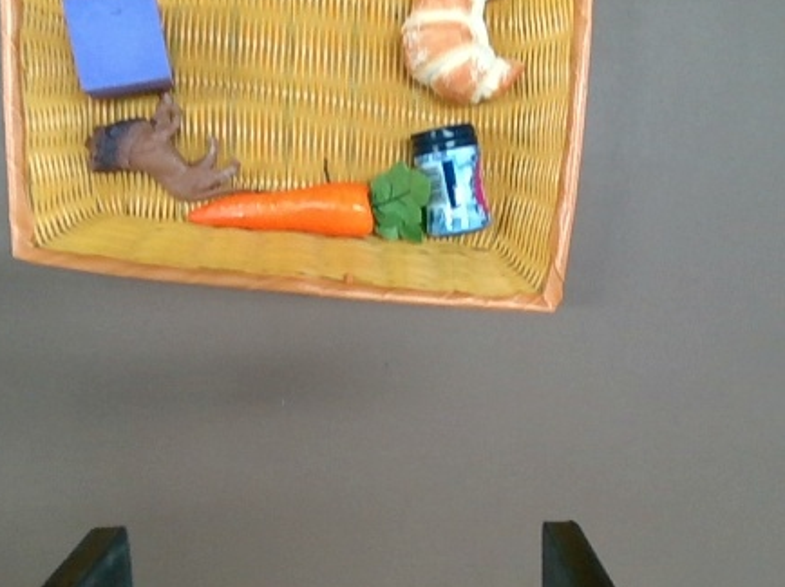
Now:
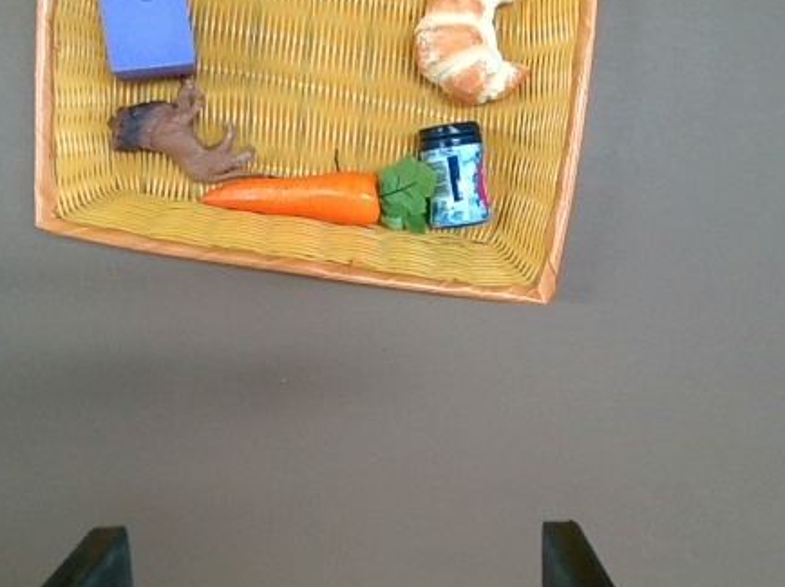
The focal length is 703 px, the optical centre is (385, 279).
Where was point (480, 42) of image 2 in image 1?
[470, 39]
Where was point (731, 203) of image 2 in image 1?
[744, 194]
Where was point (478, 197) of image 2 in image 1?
[476, 203]
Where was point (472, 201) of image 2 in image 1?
[471, 207]
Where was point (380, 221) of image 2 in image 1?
[375, 232]
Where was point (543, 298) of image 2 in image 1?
[550, 306]
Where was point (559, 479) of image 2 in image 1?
[576, 492]
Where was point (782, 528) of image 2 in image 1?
out of view
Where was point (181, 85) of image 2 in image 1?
[160, 100]
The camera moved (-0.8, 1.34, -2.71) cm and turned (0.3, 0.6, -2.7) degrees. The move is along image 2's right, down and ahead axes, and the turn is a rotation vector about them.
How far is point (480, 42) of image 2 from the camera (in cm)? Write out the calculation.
In image 1: (470, 39)
Lens distortion: small
Corrected for the turn = (470, 39) rotated by (-0.3, -0.6, 2.7) degrees = (473, 47)
Parallax in x = 473 - 480 = -7 px, too small to triangulate
Depth by eye ≈ 52.1 cm
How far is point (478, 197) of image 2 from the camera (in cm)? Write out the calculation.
In image 1: (476, 203)
Lens distortion: small
Corrected for the turn = (476, 203) rotated by (-0.3, -0.6, 2.7) degrees = (472, 211)
Parallax in y = 211 - 197 = 14 px
Pixels from centre = 211 - 279 = -68 px
Depth = (focal length × move down - pixels from centre × move ahead) / parallax = (703 × 1.34 - (-68) × (-2.71)) / 14 = (942.02 - 184.28) / 14 = 757.74 / 14 = 54.1 cm
